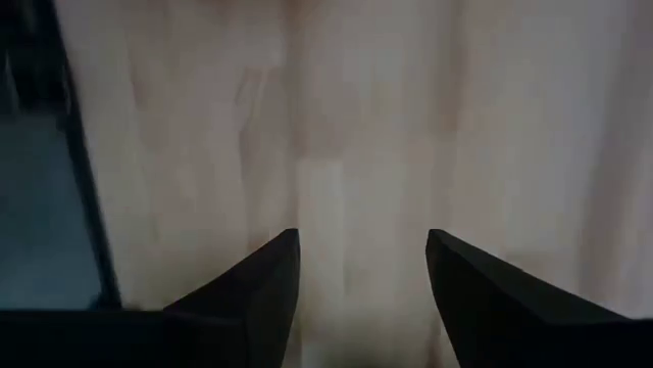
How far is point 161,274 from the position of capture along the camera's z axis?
34.4cm

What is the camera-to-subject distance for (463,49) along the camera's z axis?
25.5cm

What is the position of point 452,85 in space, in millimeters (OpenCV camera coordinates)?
(100, -80, 263)

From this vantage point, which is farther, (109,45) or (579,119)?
(109,45)

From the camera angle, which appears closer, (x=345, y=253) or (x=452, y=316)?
(x=452, y=316)

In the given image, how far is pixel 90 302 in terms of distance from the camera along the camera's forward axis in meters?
0.365

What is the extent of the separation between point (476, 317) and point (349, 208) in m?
0.226

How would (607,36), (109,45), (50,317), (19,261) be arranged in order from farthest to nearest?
(19,261)
(109,45)
(607,36)
(50,317)

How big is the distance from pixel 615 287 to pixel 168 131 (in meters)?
0.422

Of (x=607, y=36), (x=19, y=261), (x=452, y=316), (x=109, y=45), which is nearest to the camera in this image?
(x=452, y=316)

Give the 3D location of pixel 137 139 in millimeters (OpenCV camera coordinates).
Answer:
(-178, -43, 307)

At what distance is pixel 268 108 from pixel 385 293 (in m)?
0.203

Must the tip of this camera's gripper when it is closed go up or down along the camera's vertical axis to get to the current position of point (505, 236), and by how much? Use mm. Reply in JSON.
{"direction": "down", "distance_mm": 26}

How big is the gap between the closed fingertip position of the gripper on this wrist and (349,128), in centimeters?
18.5

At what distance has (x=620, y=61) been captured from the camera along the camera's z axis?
0.799 ft

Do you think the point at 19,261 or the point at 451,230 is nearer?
the point at 451,230

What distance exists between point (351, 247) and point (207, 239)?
0.466 feet

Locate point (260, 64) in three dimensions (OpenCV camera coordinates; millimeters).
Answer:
(-56, -101, 277)

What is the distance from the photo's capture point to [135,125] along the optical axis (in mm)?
304

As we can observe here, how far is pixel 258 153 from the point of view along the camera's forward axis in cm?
29.7

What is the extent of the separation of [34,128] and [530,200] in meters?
0.462

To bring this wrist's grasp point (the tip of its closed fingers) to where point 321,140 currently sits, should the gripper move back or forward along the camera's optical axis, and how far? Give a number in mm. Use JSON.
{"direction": "forward", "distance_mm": 178}

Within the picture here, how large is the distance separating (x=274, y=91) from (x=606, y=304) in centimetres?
34.7

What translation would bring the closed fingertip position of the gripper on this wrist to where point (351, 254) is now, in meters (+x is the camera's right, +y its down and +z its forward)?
(0.012, 0.046, 0.202)

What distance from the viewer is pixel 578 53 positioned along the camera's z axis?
0.806 ft

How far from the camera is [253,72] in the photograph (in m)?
0.279

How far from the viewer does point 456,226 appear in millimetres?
291
